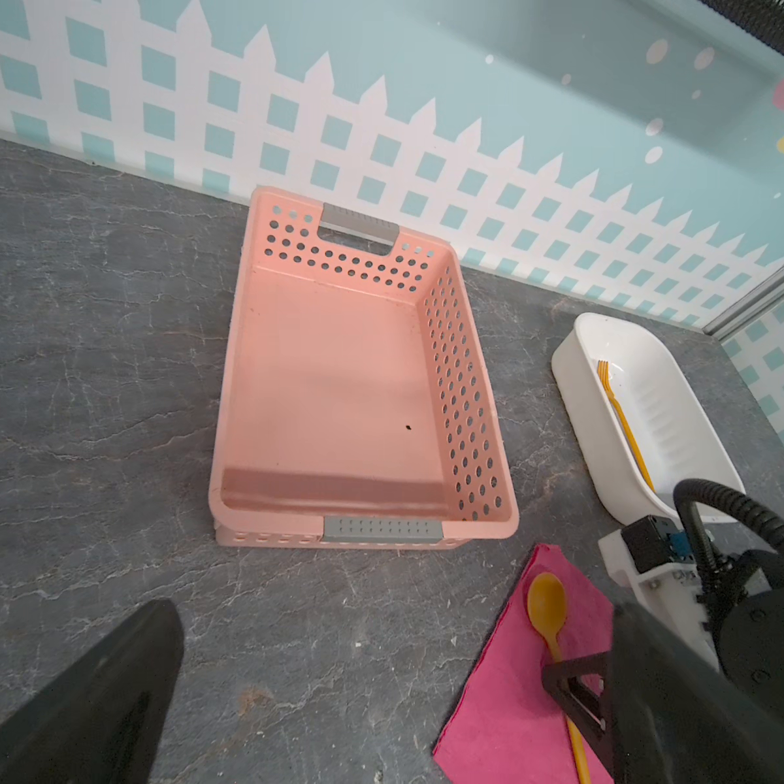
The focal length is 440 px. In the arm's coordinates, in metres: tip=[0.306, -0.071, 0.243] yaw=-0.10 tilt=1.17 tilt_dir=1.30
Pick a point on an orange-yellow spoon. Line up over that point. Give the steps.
Orange-yellow spoon: pixel (547, 605)
Going straight down, the gripper lands at: (242, 708)
Offset right in the picture: about 0.236 m
Offset up in the picture: about 0.070 m
Picture right, in the arm's axes = (cos(yaw), sin(yaw)) = (cos(-0.10), sin(-0.10)) = (0.995, -0.100)
Picture up, in the arm's axes = (-sin(yaw), cos(yaw)) = (0.100, 0.995)
Move = offset right * picture right + offset up * picture up = 0.236 * (0.995, -0.100) + 0.070 * (0.100, 0.995) = (0.242, 0.046) m
New position = tip + move = (0.306, -0.071) + (0.242, 0.046) = (0.548, -0.025) m
Length of the move = sqrt(0.242^2 + 0.046^2) = 0.246 m
Lined up to begin with (within 0.02 m)? 0.246 >= 0.02, so no
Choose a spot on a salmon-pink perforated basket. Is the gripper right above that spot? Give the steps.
Salmon-pink perforated basket: pixel (469, 379)
Going straight down, the gripper lands at: (242, 708)
Offset right in the picture: about 0.147 m
Offset up in the picture: about 0.228 m
Picture right, in the arm's axes = (cos(yaw), sin(yaw)) = (cos(-0.10), sin(-0.10)) = (0.995, -0.100)
Picture up, in the arm's axes = (-sin(yaw), cos(yaw)) = (0.100, 0.995)
Move = offset right * picture right + offset up * picture up = 0.147 * (0.995, -0.100) + 0.228 * (0.100, 0.995) = (0.169, 0.212) m
New position = tip + move = (0.306, -0.071) + (0.169, 0.212) = (0.475, 0.141) m
Length of the move = sqrt(0.169^2 + 0.212^2) = 0.271 m
Lined up (within 0.02 m)? 0.271 >= 0.02, so no
